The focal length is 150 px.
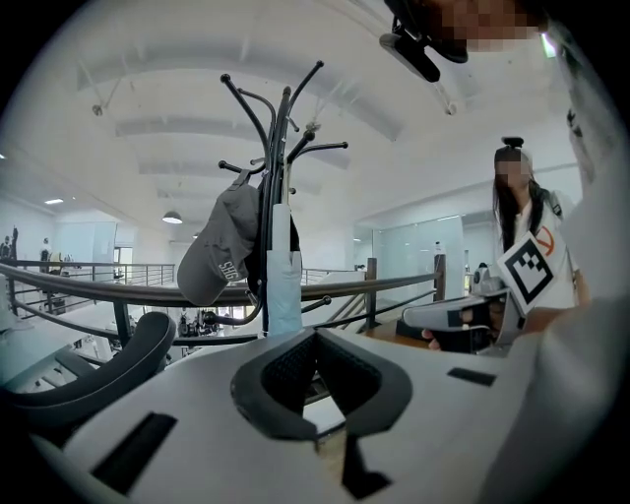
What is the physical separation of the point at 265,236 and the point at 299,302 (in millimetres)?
149

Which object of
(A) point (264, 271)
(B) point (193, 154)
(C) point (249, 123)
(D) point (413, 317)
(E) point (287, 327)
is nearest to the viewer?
(D) point (413, 317)

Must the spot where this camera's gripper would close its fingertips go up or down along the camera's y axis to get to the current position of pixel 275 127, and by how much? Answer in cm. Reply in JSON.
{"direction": "up", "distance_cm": 40.2}

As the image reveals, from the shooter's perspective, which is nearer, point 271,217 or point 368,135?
point 271,217

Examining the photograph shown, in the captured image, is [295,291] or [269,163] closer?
[295,291]

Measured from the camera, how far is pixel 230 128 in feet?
7.375

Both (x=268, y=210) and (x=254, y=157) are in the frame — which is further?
(x=254, y=157)

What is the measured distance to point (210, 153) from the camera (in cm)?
271.6

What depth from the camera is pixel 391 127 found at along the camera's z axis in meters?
2.135

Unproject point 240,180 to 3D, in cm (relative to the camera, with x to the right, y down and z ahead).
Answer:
(-16.2, -15.8, 28.6)

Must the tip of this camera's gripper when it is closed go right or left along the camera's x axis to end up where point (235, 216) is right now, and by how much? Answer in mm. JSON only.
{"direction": "left", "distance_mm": 153}

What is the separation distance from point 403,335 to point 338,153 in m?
3.678

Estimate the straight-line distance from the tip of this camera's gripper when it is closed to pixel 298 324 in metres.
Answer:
0.158

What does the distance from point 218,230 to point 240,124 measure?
135.77 inches

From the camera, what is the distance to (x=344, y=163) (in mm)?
3448

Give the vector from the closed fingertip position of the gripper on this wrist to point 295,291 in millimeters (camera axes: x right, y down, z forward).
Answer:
(-40, 12, 131)

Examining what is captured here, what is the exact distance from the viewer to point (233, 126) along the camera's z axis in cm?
222.3

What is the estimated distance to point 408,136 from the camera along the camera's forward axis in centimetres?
210.3

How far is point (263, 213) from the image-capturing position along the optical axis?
11.67 inches

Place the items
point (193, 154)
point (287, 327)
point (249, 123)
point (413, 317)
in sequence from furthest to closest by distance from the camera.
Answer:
point (193, 154), point (249, 123), point (287, 327), point (413, 317)

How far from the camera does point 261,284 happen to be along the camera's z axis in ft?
0.933

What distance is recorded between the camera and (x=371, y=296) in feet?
3.298

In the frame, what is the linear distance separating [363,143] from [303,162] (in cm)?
152.9

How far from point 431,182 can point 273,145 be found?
2.708 m

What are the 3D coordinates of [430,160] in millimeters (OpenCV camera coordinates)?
(1914, -1525, 1859)

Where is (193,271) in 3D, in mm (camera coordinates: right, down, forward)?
(-221, 34, 226)

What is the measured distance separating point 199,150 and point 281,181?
4097 mm
